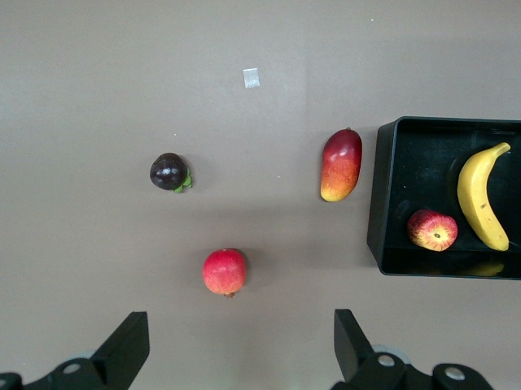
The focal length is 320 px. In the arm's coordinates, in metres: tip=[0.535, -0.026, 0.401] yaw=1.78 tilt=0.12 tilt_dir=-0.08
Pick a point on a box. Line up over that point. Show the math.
Box: at (383, 204)
Where the gripper would land: (265, 186)
Error right in the picture: about 0.182 m
Error up in the picture: about -0.017 m
Picture right, in the arm's axes = (cos(yaw), sin(yaw)) = (cos(1.78), sin(1.78)) = (-0.208, 0.978)
Picture up, in the arm's axes = (-sin(yaw), cos(yaw)) = (-0.978, -0.208)
Move = error right * picture right + error up * picture up = 0.182 * (-0.208, 0.978) + (-0.017) * (-0.978, -0.208) = (-0.021, 0.182) m
New position = tip + move = (0.535, -0.026) + (-0.021, 0.182) = (0.514, 0.156) m
Length of the move = sqrt((-0.021)^2 + 0.182^2) = 0.183 m
Already lined up (within 0.02 m)? 0.183 >= 0.02, so no
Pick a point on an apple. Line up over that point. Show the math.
Apple: at (431, 230)
Where the gripper would land: (265, 186)
Error right in the picture: about 0.271 m
Error up in the picture: about -0.067 m
Picture right, in the arm's axes = (cos(yaw), sin(yaw)) = (cos(1.78), sin(1.78)) = (-0.208, 0.978)
Picture up, in the arm's axes = (-sin(yaw), cos(yaw)) = (-0.978, -0.208)
Move = error right * picture right + error up * picture up = 0.271 * (-0.208, 0.978) + (-0.067) * (-0.978, -0.208) = (0.009, 0.279) m
New position = tip + move = (0.535, -0.026) + (0.009, 0.279) = (0.544, 0.253) m
Length of the move = sqrt(0.009^2 + 0.279^2) = 0.279 m
Already lined up (within 0.02 m)? 0.279 >= 0.02, so no
